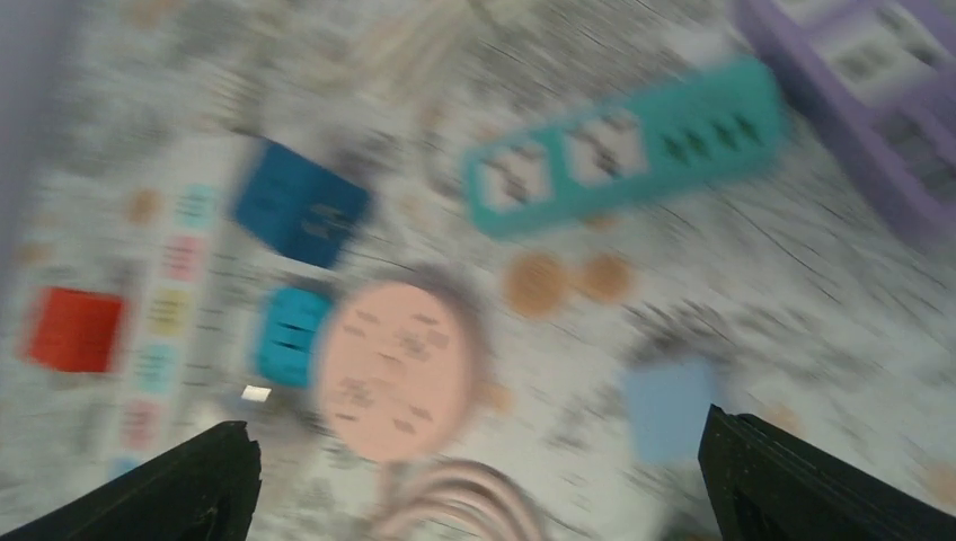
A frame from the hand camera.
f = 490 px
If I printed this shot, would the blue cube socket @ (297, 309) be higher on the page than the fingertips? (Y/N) Y
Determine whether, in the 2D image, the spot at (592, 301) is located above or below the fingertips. above
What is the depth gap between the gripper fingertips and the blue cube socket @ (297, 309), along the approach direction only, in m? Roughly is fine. around 0.21m
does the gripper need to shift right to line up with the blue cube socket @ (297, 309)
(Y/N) N
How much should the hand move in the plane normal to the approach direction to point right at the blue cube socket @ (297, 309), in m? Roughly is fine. 0.13m left, 0.09m down
